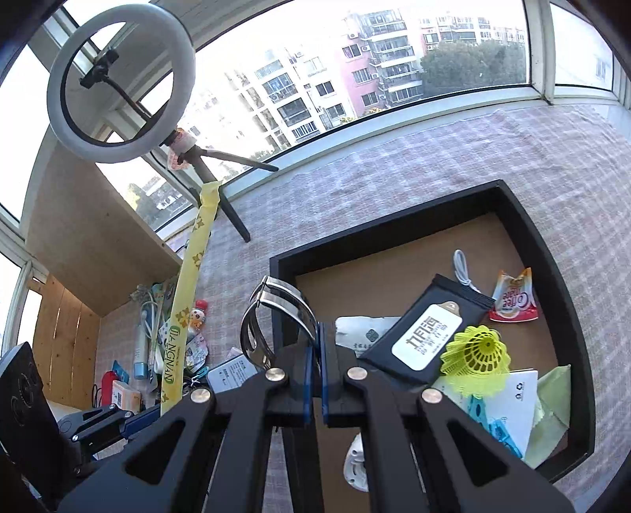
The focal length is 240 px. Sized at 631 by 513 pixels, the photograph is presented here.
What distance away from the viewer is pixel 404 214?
255 mm

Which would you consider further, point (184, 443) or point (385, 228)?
point (385, 228)

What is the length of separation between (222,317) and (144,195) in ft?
1.185

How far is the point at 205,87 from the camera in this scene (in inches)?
12.13

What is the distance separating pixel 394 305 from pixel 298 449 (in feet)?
0.593

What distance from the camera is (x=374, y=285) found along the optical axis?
27.5cm

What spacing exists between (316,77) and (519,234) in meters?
0.385

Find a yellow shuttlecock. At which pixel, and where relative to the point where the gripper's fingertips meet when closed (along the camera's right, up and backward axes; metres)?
(477,351), offset (0.128, -0.033, -0.026)

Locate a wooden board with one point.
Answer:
[87, 232]

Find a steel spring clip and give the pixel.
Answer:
(268,316)

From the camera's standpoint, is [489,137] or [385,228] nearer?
[385,228]

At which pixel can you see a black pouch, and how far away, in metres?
[430,330], 0.195 metres

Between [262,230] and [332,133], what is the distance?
0.231 m

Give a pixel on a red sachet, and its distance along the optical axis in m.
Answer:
(513,300), 0.194 m

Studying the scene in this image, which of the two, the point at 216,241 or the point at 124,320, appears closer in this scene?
the point at 216,241

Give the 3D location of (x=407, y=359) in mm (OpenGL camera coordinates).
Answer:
(79, -82, -189)

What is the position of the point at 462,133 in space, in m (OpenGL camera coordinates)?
(0.257, 0.229, -0.326)

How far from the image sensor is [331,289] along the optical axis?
0.294 metres

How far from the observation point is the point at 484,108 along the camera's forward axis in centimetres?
33.3

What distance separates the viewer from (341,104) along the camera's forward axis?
376mm

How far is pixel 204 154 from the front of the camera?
12.50 inches

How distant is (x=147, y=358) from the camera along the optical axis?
379 mm
